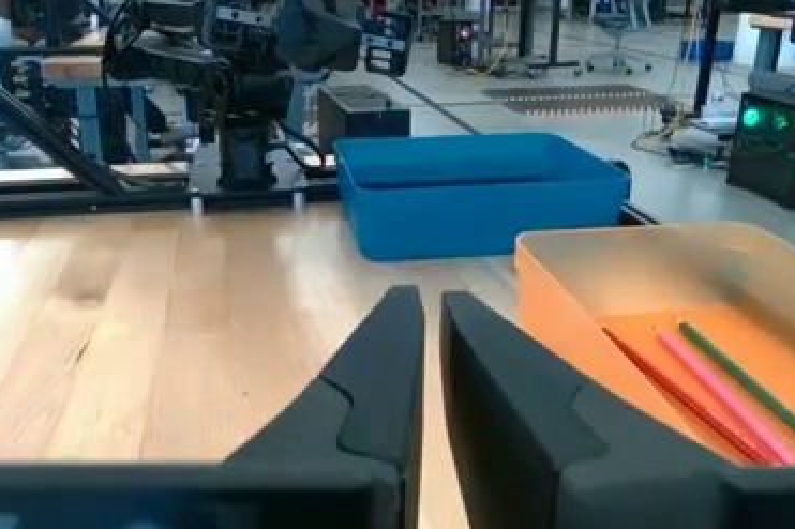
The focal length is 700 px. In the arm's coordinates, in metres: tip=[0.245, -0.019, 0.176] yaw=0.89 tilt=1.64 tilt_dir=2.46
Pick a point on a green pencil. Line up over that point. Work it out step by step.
Green pencil: at (701, 341)
Spot straight below the gripper: below the picture
Offset right in the picture ≈ 0.214 m
Offset up in the picture ≈ 0.332 m
Picture right, in the arm's axes = (cos(yaw), sin(yaw)) = (cos(0.89), sin(0.89)) = (0.629, 0.777)
Picture up, in the arm's axes = (-sin(yaw), cos(yaw)) = (-0.777, 0.629)
Move = offset right × picture right + offset up × picture up = 0.214 × (0.629, 0.777) + 0.332 × (-0.777, 0.629) = (-0.123, 0.375) m
New position = tip + move = (0.245, -0.019) + (-0.123, 0.375) = (0.122, 0.356) m
Length of the move = √((-0.123)² + 0.375²) = 0.395 m
Lined up before moving (within 0.02 m)? 0.395 ≥ 0.02, so no
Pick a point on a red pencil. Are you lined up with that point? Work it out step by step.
Red pencil: at (697, 407)
Spot straight below the gripper: below the picture
Offset right in the picture ≈ 0.177 m
Offset up in the picture ≈ 0.254 m
Picture right, in the arm's axes = (cos(yaw), sin(yaw)) = (cos(0.89), sin(0.89)) = (0.629, 0.777)
Picture up, in the arm's axes = (-sin(yaw), cos(yaw)) = (-0.777, 0.629)
Move = offset right × picture right + offset up × picture up = 0.177 × (0.629, 0.777) + 0.254 × (-0.777, 0.629) = (-0.086, 0.297) m
New position = tip + move = (0.245, -0.019) + (-0.086, 0.297) = (0.159, 0.278) m
Length of the move = √((-0.086)² + 0.297²) = 0.309 m
Lined up (within 0.02 m)? 0.309 ≥ 0.02, so no
